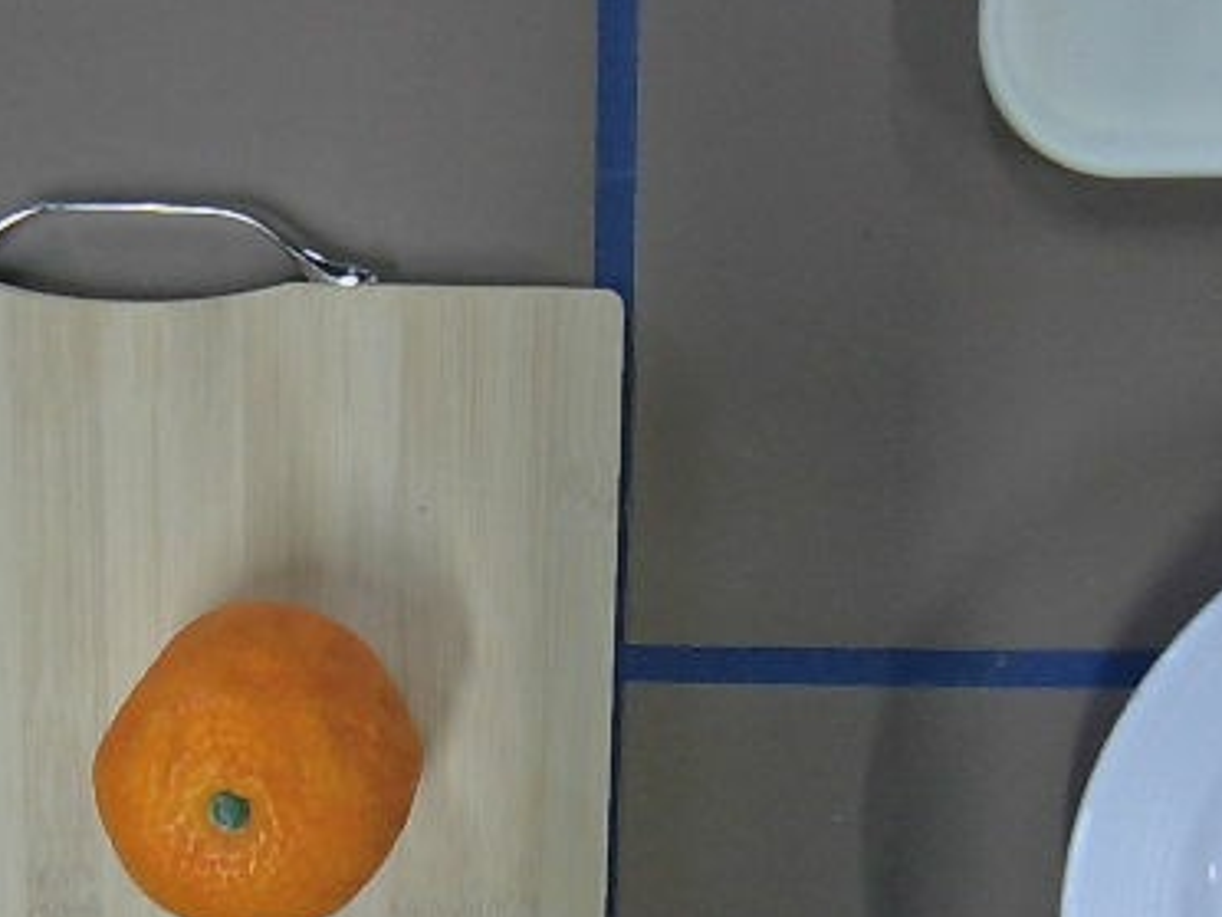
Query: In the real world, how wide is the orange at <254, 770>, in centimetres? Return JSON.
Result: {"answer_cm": 6.7}
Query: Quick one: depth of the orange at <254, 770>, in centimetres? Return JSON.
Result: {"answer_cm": 32.2}
